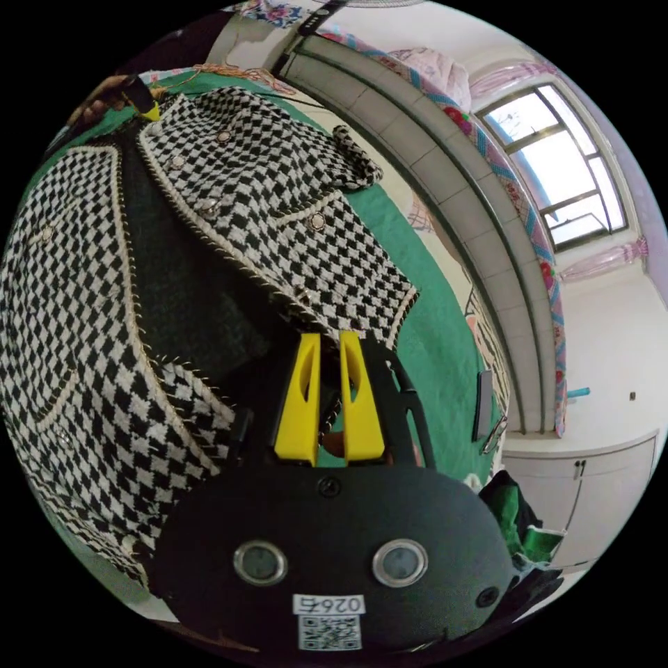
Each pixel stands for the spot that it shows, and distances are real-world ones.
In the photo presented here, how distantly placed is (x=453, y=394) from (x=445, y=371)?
51 mm

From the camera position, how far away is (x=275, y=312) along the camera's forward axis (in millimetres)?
167

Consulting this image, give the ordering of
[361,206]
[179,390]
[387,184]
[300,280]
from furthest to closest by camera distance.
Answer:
[387,184], [361,206], [300,280], [179,390]

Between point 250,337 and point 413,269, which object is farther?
point 413,269

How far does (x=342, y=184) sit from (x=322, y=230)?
129mm

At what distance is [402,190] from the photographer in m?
0.437

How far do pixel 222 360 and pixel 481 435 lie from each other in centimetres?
54.1

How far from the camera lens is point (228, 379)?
140mm

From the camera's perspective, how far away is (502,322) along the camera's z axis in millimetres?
915

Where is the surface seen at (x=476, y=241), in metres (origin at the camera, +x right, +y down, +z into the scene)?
(0.717, -0.489, 0.764)

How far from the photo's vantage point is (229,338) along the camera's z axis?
0.482ft

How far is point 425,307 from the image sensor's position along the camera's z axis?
0.312 meters

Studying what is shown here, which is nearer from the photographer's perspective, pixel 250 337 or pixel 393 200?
pixel 250 337

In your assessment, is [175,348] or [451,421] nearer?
[175,348]

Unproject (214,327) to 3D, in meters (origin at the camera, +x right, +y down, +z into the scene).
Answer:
(-0.098, -0.009, 0.142)

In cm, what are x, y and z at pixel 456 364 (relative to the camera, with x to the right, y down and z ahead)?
(23.9, 5.2, 33.8)

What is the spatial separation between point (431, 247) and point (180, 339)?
1.683 ft

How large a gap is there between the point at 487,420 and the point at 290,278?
551mm

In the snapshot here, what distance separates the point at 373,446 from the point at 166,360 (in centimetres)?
15.4

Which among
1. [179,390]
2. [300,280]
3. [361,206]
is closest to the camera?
[179,390]

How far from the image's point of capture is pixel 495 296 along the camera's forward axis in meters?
0.867

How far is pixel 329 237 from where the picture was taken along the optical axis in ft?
0.710

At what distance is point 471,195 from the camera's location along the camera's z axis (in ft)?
2.081
